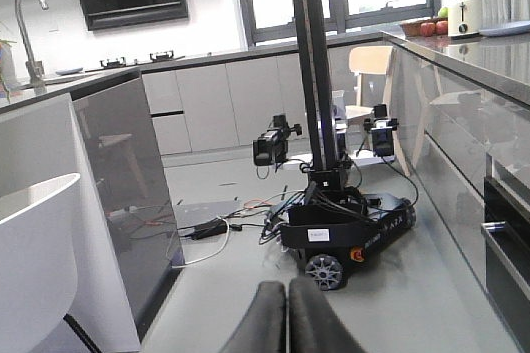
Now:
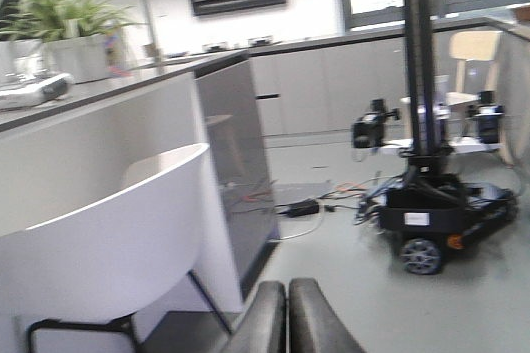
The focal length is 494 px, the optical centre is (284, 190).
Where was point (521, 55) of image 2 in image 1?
[412, 68]
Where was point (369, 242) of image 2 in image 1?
[275, 260]
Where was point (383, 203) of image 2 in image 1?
[287, 220]
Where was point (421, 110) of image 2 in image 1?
[319, 126]
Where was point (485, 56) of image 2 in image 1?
[380, 70]
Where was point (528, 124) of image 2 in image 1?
[421, 134]
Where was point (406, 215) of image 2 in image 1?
[309, 232]
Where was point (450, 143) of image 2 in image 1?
[350, 156]
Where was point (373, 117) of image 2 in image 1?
[274, 133]
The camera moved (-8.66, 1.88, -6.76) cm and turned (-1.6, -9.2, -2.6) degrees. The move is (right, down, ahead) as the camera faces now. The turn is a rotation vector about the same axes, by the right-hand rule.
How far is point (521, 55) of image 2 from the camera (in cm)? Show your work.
Same point in image 1: (412, 68)
Lens distortion: small
With the camera's turn undone = (412, 68) rotated by (1.6, 9.2, 2.6) degrees = (509, 54)
Disparity in x = 509 - 521 = -12 px
Pixels from centre = 509 - 284 = 225 px
Depth = (focal length × move right - pixels from centre × move ahead) / disparity = (494 × (-8.66) - 225 × (-6.76)) / (-12) = (-4278.04 - (-1521)) / (-12) = -2757.04 / (-12) = 229.8 cm
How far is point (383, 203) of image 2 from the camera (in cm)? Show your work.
Same point in image 1: (287, 220)
Lens distortion: small
With the camera's turn undone = (287, 220) rotated by (1.6, 9.2, 2.6) degrees = (366, 208)
Disparity in x = 366 - 383 = -17 px
Pixels from centre = 366 - 284 = 82 px
Depth = (focal length × move right - pixels from centre × move ahead) / disparity = (494 × (-8.66) - 82 × (-6.76)) / (-17) = (-4278.04 - (-554.32)) / (-17) = -3723.72 / (-17) = 219.0 cm
